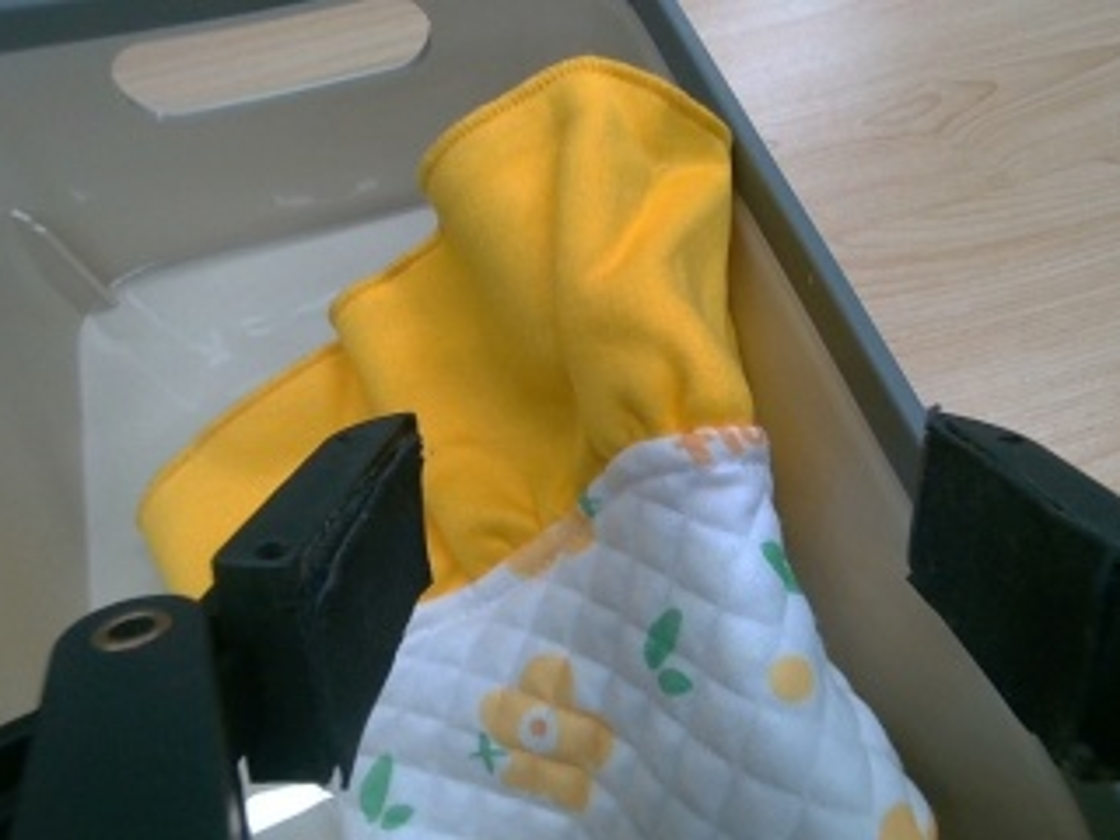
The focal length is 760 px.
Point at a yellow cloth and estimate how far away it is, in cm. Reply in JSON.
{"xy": [544, 334], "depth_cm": 14.5}
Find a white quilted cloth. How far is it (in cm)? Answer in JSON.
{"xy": [621, 701], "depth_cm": 13.9}
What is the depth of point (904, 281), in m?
0.257
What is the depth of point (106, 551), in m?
0.206
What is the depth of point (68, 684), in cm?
5.8
